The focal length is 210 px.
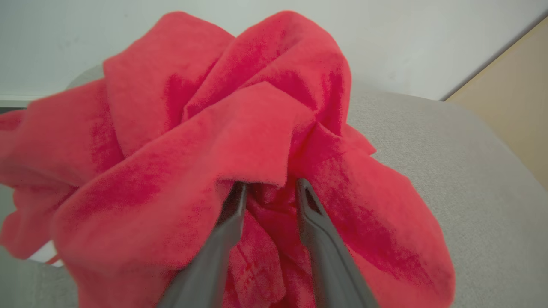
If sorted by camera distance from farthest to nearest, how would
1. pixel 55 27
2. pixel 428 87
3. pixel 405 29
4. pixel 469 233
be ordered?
1. pixel 428 87
2. pixel 405 29
3. pixel 55 27
4. pixel 469 233

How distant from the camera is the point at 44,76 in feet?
1.285

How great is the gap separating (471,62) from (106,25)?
3.343 ft

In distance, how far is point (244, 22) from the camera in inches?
16.53

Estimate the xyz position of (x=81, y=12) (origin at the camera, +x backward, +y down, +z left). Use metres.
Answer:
(-0.328, -0.267, 0.325)

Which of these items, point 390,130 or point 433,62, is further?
point 433,62

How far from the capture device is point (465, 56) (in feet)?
2.185

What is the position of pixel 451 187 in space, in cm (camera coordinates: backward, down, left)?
(-25.0, 2.1, -21.8)

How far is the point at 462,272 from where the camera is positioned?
0.185 metres

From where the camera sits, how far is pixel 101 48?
0.387 metres

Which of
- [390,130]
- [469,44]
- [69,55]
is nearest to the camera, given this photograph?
[390,130]

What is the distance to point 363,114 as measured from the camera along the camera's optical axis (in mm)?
281

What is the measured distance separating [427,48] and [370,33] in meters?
0.232

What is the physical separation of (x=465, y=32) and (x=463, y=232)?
70.4cm

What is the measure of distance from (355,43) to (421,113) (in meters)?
0.293

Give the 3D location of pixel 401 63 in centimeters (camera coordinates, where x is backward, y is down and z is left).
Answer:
(-62.6, -32.9, -39.0)

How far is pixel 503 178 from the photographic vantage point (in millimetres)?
314

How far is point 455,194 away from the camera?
0.246 m

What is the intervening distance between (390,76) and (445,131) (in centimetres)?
41.1

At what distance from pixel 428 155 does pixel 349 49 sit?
397 millimetres

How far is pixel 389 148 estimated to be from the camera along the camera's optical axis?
25.4cm

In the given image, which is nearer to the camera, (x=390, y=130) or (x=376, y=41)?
(x=390, y=130)
